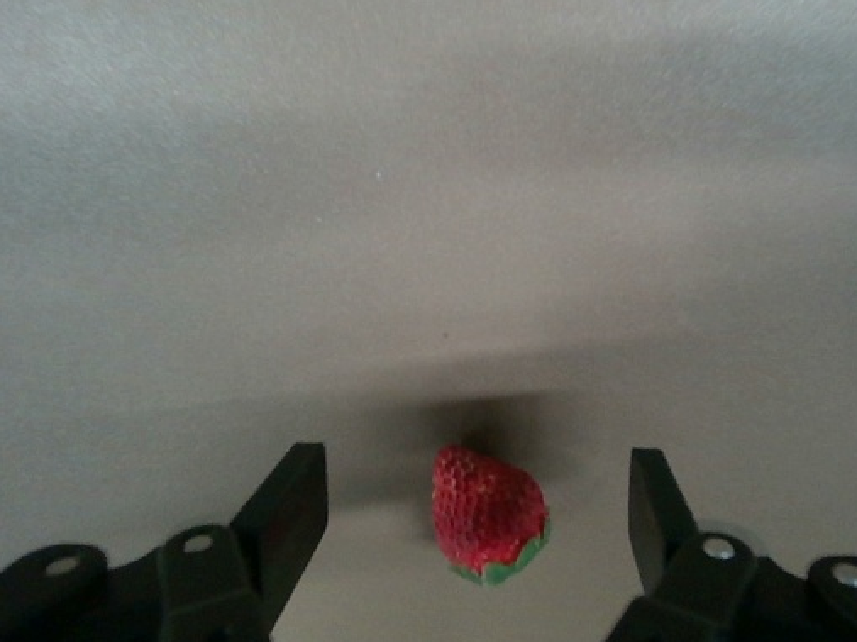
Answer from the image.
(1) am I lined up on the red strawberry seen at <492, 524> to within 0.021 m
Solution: yes
